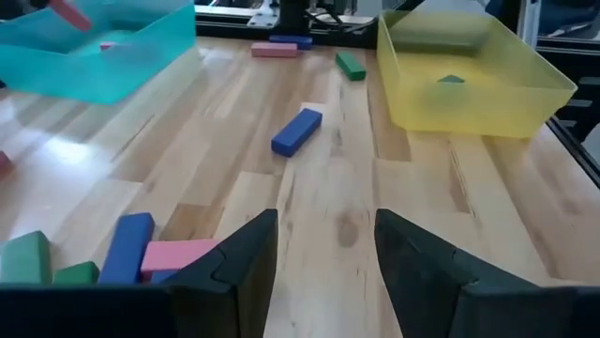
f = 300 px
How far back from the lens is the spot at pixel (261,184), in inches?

Approx. 11.6 inches

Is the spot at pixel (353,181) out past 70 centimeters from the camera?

No

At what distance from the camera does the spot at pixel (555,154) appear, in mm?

Approx. 340 millimeters

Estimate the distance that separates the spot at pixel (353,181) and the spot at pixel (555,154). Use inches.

Approx. 9.5 inches

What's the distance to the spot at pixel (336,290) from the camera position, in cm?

Approx. 21.8 centimeters

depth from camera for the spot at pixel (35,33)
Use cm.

Approx. 44.1 centimeters

